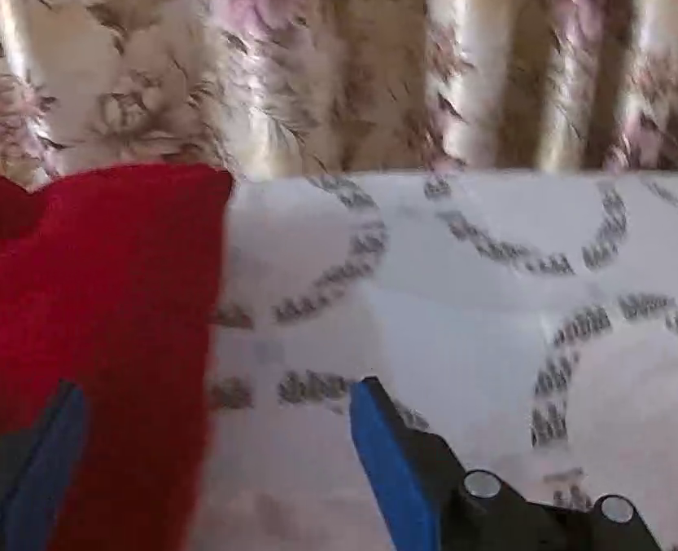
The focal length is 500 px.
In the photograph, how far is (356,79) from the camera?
53.5cm

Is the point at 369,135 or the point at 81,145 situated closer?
the point at 81,145

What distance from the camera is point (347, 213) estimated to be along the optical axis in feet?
1.137

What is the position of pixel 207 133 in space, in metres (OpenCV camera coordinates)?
(-0.144, -0.161, 0.536)

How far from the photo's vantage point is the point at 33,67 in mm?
374

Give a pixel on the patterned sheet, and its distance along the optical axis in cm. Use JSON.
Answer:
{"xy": [500, 337], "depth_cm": 26.2}

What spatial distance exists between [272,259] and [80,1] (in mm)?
319

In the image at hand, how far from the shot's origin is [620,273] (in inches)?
11.68

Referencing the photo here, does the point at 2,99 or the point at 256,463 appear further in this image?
the point at 2,99

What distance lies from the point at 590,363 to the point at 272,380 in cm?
17.2

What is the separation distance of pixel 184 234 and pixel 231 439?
0.103m

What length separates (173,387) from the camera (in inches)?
7.29

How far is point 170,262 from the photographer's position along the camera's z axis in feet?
0.735

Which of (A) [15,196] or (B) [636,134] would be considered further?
(B) [636,134]

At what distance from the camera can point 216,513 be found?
0.623 ft

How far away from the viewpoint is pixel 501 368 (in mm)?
248

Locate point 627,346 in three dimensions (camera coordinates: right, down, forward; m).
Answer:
(0.169, 0.041, 0.253)

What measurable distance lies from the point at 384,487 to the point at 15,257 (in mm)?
205
